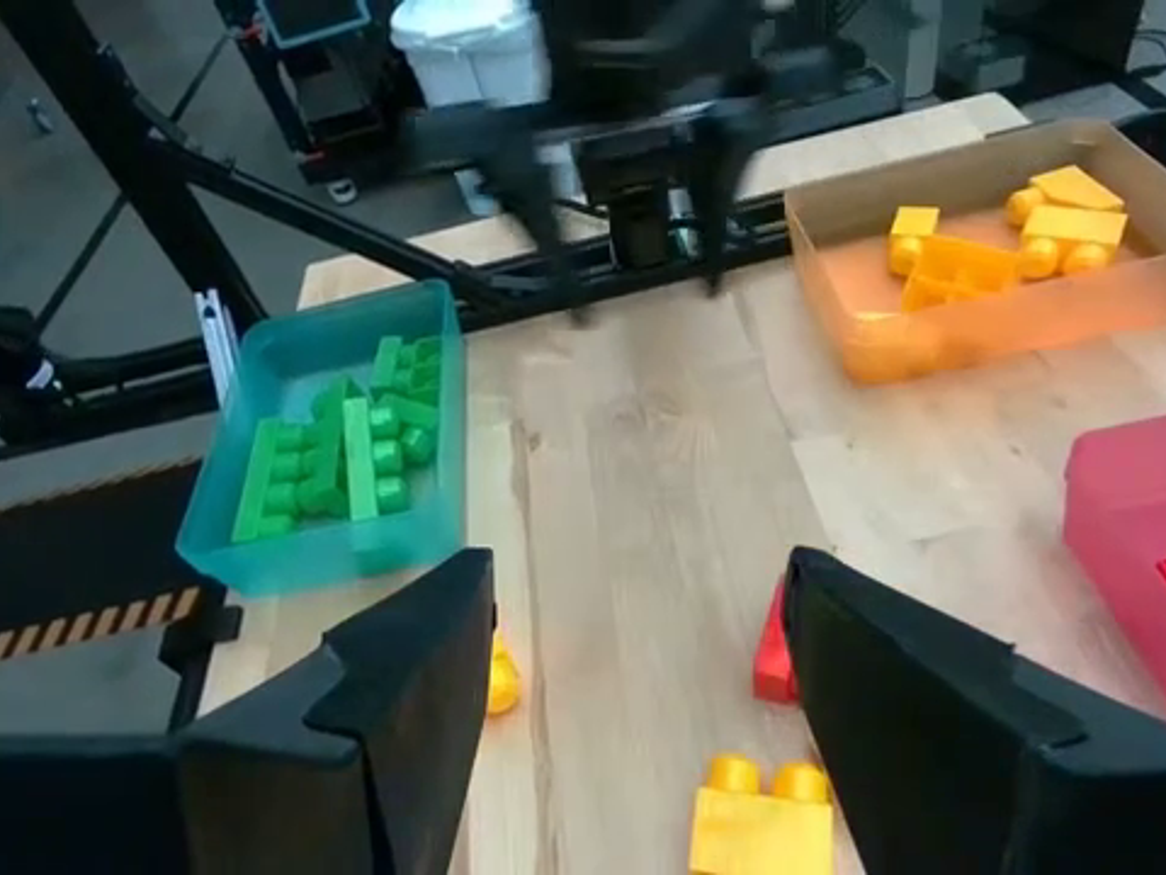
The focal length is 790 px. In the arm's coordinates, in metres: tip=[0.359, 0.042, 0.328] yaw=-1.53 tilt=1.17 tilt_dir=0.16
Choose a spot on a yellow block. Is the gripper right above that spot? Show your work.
Yellow block: pixel (761, 834)
Spot straight below the gripper: below the image
Offset right in the image ≈ -0.006 m
Offset up in the image ≈ 0.063 m
Image right, in the arm's axes = (cos(yaw), sin(yaw)) = (cos(-1.53), sin(-1.53)) = (0.041, -0.999)
Image up, in the arm's axes = (-sin(yaw), cos(yaw)) = (0.999, 0.041)
Move = offset right · image right + offset up · image up = -0.006 · (0.041, -0.999) + 0.063 · (0.999, 0.041) = (0.063, 0.009) m
New position = tip + move = (0.359, 0.042) + (0.063, 0.009) = (0.422, 0.051) m
Length of the move = √(0.063² + 0.009²) = 0.064 m
Lined up (within 0.02 m)? 0.064 ≥ 0.02, so no
